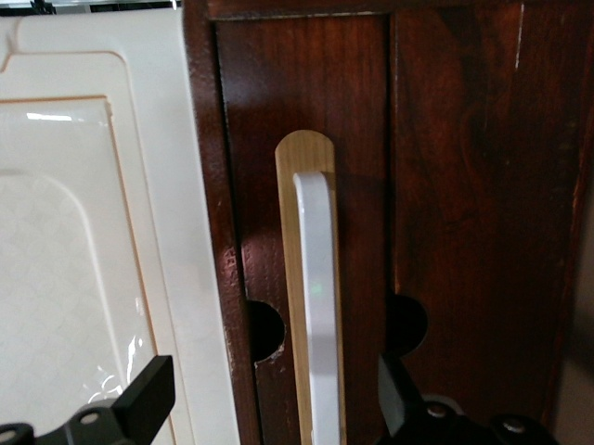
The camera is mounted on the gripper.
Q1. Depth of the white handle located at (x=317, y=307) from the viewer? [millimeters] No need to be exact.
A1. 167 mm

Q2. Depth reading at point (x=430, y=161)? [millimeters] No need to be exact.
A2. 178 mm

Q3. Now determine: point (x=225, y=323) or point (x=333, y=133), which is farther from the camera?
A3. Point (x=225, y=323)

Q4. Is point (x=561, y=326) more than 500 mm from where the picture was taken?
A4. No

